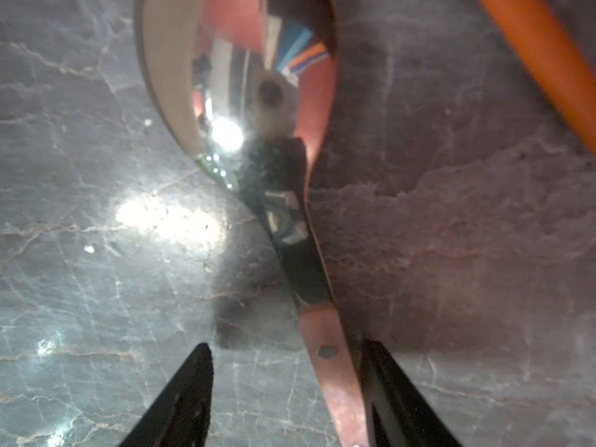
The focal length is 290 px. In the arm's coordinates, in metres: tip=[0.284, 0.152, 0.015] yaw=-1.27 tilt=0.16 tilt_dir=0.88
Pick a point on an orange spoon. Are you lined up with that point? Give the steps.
Orange spoon: at (542, 43)
Where the gripper would land: (290, 345)
Gap right in the picture ≈ 0.055 m
Gap up in the picture ≈ 0.087 m
Picture right, in the arm's axes = (cos(yaw), sin(yaw)) = (cos(-1.27), sin(-1.27)) = (0.296, -0.955)
Picture up, in the arm's axes = (-sin(yaw), cos(yaw)) = (0.955, 0.296)
Move = gap right × picture right + gap up × picture up = 0.055 × (0.296, -0.955) + 0.087 × (0.955, 0.296) = (0.099, -0.027) m
New position = tip + move = (0.284, 0.152) + (0.099, -0.027) = (0.383, 0.125) m
Length of the move = √(0.099² + (-0.027)²) = 0.103 m
Lined up (within 0.02 m)? 0.103 ≥ 0.02, so no
